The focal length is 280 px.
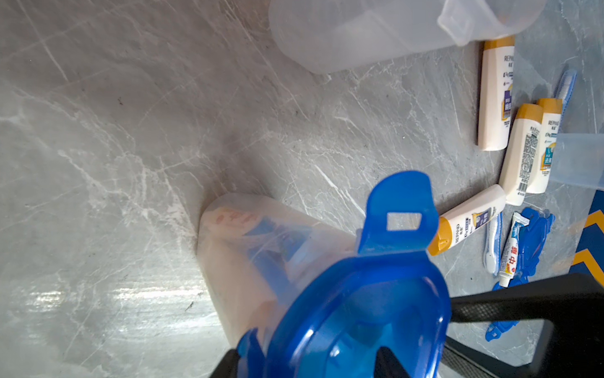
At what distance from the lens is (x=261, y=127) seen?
0.21 m

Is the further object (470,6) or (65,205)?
(65,205)

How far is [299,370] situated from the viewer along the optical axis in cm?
7.8

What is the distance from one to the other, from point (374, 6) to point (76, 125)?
165 mm

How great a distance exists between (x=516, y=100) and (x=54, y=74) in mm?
458

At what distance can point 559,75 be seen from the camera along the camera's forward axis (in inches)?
15.76

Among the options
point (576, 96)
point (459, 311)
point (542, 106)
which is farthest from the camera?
point (576, 96)

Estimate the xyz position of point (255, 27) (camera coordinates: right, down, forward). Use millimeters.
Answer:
(-31, -101, 197)

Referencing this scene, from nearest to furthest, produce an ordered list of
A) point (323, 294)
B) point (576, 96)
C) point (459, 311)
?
point (323, 294)
point (459, 311)
point (576, 96)

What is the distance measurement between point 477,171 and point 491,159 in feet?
0.10

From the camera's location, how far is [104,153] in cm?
17.0

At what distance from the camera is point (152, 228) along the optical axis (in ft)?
0.62

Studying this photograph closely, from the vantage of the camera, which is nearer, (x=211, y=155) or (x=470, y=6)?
(x=470, y=6)

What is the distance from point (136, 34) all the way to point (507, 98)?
344mm

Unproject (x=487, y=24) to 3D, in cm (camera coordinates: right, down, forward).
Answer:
(6.5, -5.4, 10.0)

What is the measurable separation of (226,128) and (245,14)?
70 mm

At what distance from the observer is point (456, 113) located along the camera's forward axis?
31.0 cm

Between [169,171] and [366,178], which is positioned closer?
[169,171]

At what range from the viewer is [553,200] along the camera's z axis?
47.0 centimetres

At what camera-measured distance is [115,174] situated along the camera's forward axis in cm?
17.4

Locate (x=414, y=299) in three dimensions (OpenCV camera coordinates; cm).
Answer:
(3.9, 3.6, 9.4)

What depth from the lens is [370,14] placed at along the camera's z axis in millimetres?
123

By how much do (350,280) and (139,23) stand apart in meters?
0.18
